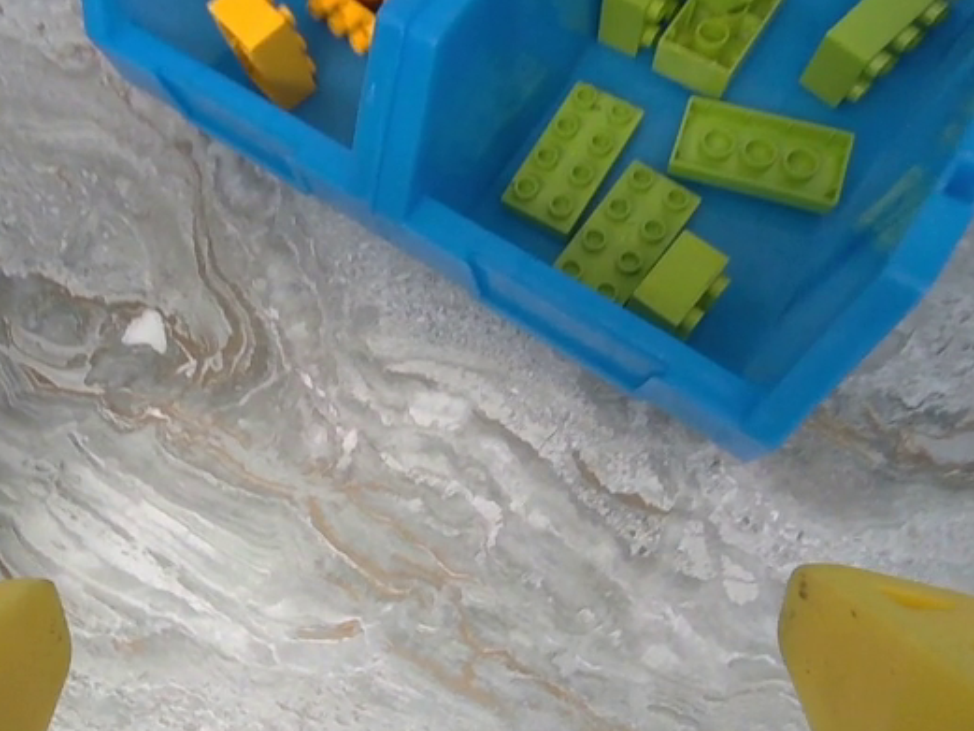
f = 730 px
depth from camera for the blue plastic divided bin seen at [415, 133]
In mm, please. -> ~231 millimeters
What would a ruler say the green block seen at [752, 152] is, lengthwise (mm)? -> ~63 millimeters
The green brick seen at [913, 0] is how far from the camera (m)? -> ~0.276 meters
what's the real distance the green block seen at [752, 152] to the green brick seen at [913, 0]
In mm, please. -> ~79 millimeters
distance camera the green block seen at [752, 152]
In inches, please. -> ~11.4 inches
